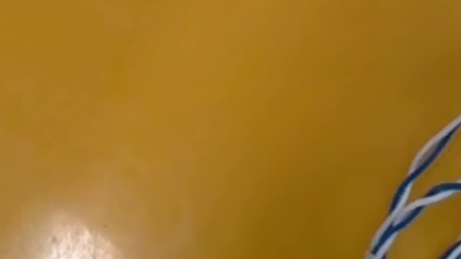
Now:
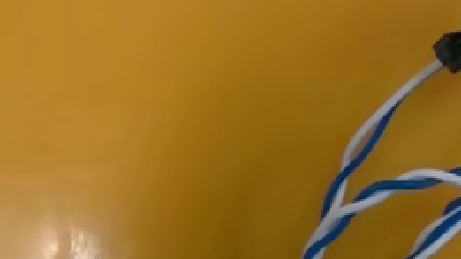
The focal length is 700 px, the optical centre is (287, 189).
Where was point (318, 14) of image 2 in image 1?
[404, 55]
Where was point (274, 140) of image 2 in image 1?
[362, 146]
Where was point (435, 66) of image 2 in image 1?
out of view
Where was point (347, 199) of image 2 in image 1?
[416, 195]
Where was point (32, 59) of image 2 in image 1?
[184, 73]
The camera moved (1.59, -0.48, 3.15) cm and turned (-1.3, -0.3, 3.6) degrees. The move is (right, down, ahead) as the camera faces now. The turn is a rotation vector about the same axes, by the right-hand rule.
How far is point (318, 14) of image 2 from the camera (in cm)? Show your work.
In image 1: (404, 55)
Lens distortion: small
Corrected for the turn = (404, 55) rotated by (1.3, 0.3, -3.6) degrees = (399, 31)
Shift in x = 399 - 318 = 81 px
Pixels from centre = 399 - 287 = 112 px
Depth = (focal length * move right - pixels from centre * move ahead) / shift = (700 * 1.59 - 112 * 3.15) / 81 = (1113 - 352.8) / 81 = 760.2 / 81 = 9.4 cm
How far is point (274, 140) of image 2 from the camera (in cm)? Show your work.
In image 1: (362, 146)
Lens distortion: small
Corrected for the turn = (362, 146) rotated by (1.3, 0.3, -3.6) degrees = (362, 125)
Shift in x = 362 - 274 = 88 px
Pixels from centre = 362 - 287 = 75 px
Depth = (focal length * move right - pixels from centre * move ahead) / shift = (700 * 1.59 - 75 * 3.15) / 88 = (1113 - 236.25) / 88 = 876.75 / 88 = 10.0 cm
